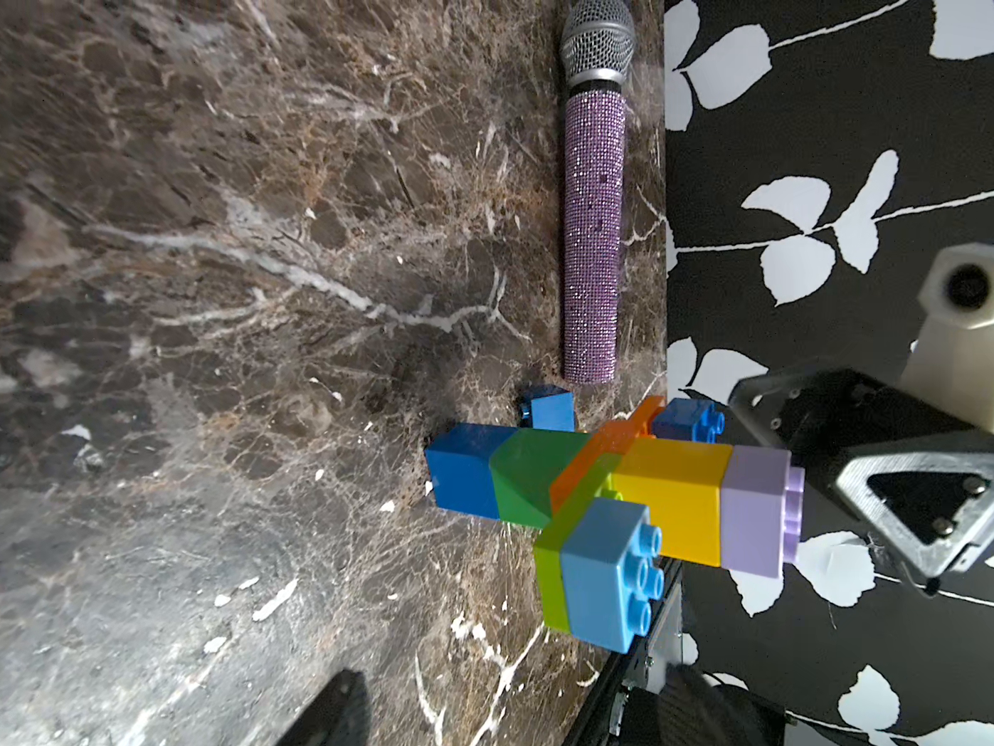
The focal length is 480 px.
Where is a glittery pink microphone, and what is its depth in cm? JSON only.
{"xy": [592, 221], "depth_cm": 32.7}
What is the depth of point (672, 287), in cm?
67.8
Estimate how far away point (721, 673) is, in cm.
76.1
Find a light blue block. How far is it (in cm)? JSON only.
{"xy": [613, 502], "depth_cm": 16.8}
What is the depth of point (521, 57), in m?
0.296
